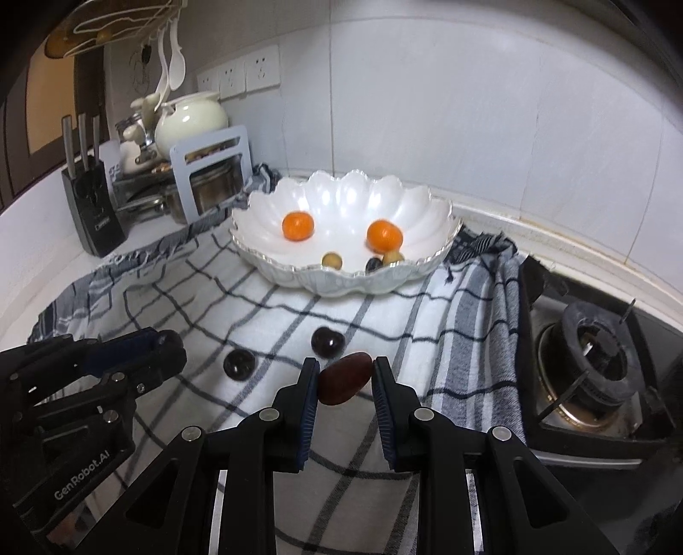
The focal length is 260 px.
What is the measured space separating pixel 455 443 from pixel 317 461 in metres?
0.129

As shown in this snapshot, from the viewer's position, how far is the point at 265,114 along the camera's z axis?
42.2cm

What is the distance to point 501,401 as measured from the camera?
5.83 inches

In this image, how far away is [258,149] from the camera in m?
0.483

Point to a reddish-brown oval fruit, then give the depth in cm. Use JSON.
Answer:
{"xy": [345, 378], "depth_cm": 11.4}

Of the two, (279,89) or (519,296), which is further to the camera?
(279,89)

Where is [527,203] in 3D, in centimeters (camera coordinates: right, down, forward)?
(29.3, -14.5, 33.2)

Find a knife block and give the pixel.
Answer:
(92, 209)

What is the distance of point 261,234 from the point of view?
339 mm

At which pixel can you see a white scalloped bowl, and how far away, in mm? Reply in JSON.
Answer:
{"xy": [342, 282], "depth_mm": 223}

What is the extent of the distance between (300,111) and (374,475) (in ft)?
1.751

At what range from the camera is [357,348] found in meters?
0.232

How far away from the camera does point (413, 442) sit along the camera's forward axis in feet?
0.229

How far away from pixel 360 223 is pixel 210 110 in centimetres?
36.8

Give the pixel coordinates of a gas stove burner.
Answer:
[593,359]

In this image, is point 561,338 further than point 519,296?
No

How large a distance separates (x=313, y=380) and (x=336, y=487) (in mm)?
101

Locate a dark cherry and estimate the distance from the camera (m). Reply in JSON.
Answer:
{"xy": [328, 342], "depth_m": 0.216}

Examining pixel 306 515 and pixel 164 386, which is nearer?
pixel 306 515

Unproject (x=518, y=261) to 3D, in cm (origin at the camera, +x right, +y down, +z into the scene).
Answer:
(21.3, -3.9, 27.2)

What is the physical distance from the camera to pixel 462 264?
1.049 ft

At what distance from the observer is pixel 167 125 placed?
0.329m
